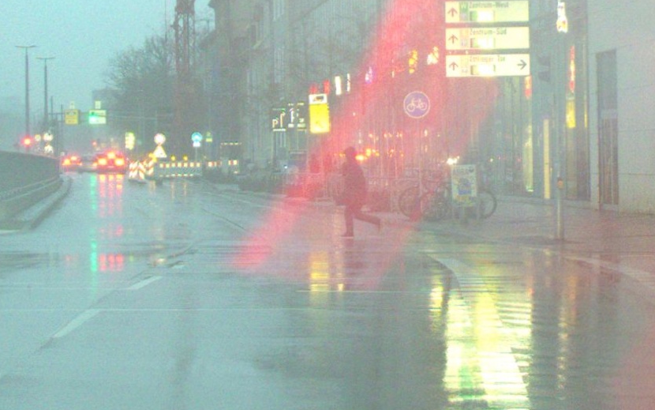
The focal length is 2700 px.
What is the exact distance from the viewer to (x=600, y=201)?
56.8m

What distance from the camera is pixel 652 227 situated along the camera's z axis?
56677 millimetres

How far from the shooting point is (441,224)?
5690cm

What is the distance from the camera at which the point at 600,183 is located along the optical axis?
186 feet
